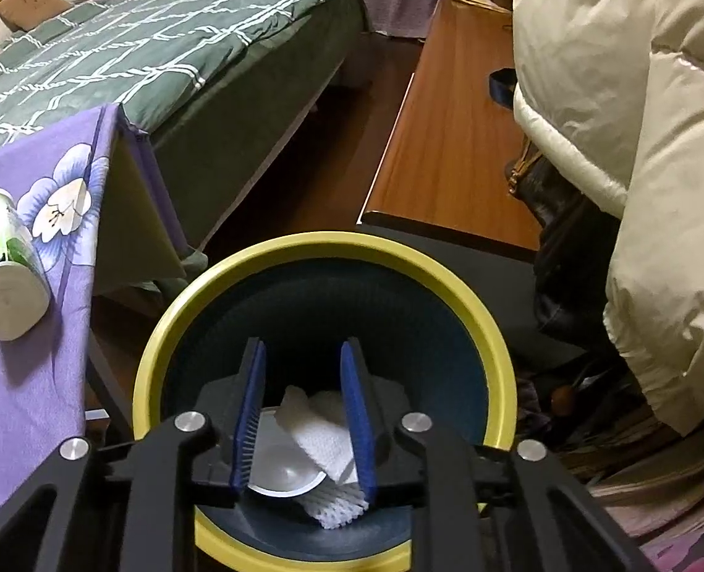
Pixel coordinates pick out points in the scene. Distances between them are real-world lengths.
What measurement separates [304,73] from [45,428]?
131.2 cm

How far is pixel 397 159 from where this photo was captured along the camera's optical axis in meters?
0.527

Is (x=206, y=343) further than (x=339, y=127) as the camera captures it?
No

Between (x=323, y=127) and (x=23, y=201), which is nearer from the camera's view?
(x=23, y=201)

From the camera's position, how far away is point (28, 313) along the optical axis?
0.158 meters

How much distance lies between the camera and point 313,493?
0.323 metres

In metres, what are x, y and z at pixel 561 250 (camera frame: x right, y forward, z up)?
(0.159, 0.254, 0.023)

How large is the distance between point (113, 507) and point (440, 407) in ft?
0.827

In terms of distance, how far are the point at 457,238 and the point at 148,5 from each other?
6.882 feet

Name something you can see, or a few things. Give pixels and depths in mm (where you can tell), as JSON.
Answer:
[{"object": "wooden desk", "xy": [453, 137], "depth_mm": 563}, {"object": "cream puffy jacket", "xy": [644, 130]}, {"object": "white lid", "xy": [278, 464], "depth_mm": 330}, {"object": "yellow-rimmed bin", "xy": [502, 347], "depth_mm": 227}, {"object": "green-checked bed", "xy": [157, 57], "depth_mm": 792}, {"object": "white crumpled tissue", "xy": [320, 437], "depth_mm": 337}]

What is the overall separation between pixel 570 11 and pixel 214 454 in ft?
0.734

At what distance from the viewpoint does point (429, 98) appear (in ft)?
2.100

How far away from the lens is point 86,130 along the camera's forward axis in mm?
262

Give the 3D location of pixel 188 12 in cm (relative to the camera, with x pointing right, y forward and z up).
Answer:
(-62.4, 112.4, 109.7)

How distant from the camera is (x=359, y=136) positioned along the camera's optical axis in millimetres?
1562

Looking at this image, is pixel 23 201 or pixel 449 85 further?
pixel 449 85

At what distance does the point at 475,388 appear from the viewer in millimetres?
239

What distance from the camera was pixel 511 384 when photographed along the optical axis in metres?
0.212
